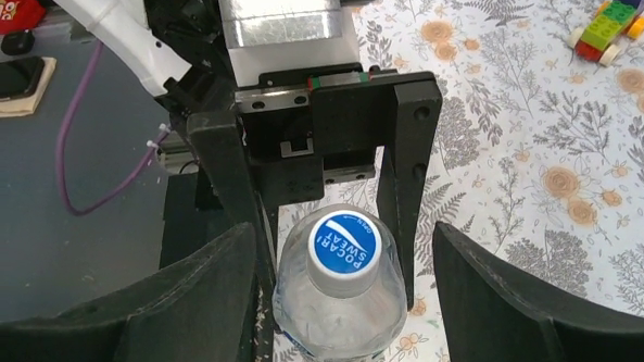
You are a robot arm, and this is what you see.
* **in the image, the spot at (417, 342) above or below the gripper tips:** below
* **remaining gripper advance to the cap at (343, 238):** 0.8 centimeters
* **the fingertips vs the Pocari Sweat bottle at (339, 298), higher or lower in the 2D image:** higher
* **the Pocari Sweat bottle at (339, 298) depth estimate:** 18.2 centimeters
